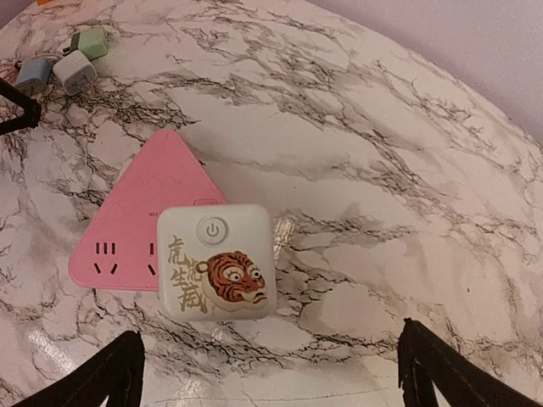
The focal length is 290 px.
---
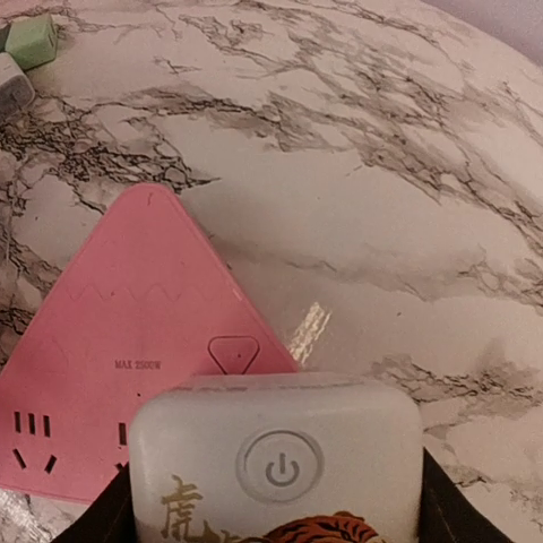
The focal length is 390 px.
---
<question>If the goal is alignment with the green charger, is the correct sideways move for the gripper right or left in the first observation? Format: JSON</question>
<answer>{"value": "left"}</answer>
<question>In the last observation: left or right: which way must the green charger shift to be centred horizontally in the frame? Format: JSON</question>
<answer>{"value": "right"}</answer>
